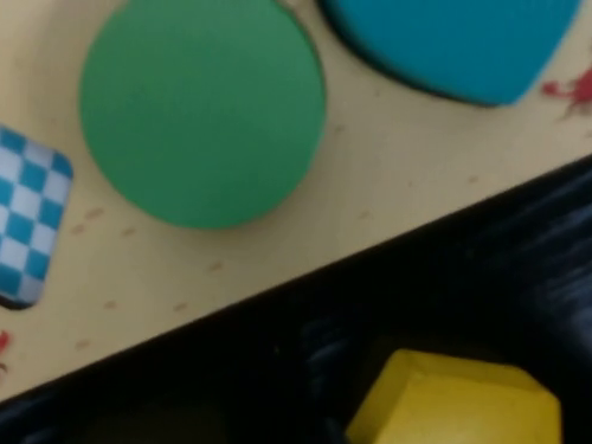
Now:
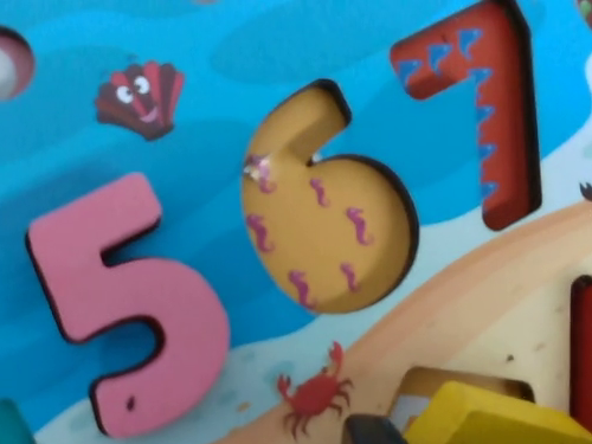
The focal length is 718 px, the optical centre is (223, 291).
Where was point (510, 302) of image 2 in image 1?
out of view
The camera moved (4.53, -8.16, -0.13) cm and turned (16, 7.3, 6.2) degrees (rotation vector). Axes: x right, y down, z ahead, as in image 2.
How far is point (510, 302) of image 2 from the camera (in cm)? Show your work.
Same point in image 1: out of view, so can't triangulate
Estimated depth: about 13.1 cm
